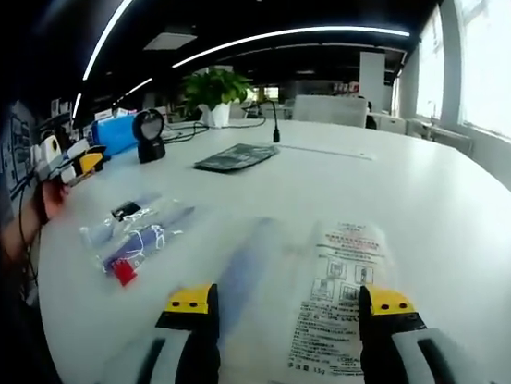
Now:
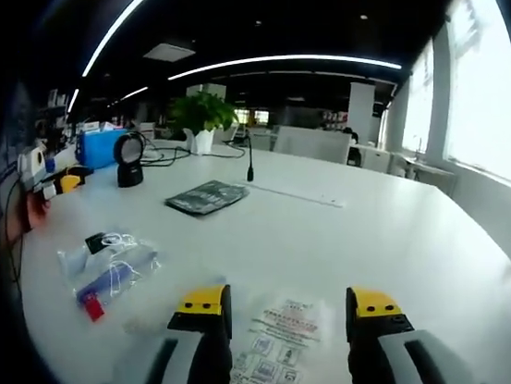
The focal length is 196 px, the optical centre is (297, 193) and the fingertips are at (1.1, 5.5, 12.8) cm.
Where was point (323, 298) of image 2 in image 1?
[373, 222]
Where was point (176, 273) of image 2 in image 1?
[218, 223]
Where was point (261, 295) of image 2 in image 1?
[316, 223]
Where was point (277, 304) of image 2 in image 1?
[335, 228]
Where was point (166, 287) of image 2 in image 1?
[208, 237]
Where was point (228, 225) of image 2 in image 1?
[264, 178]
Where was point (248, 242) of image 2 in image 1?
[289, 188]
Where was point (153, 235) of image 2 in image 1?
[187, 194]
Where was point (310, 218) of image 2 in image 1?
[345, 167]
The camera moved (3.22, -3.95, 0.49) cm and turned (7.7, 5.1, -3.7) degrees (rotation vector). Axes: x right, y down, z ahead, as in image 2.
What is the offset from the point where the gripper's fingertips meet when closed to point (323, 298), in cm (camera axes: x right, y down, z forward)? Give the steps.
Match in image 1: (373, 222)
Lens distortion: too large to triangulate
Estimated depth ≈ 17.9 cm
Right of the camera ≈ 2.7 cm
Down from the camera ≈ 10.7 cm
From the fingertips = (right, down, depth) - fingertips = (2.7, 10.7, 17.9) - (1.1, 5.5, 12.8) = (1.6, 5.2, 5.1) cm
Between the fingers? no
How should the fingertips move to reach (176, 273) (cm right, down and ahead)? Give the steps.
Match in image 1: (218, 223)
Lens distortion: too large to triangulate
Estimated depth ≈ 17.5 cm
Right of the camera ≈ -13.4 cm
Down from the camera ≈ 8.8 cm
From the fingertips = (right, down, depth) - fingertips = (-13.4, 8.8, 17.5) - (1.1, 5.5, 12.8) = (-14.5, 3.3, 4.7) cm
Between the fingers? no
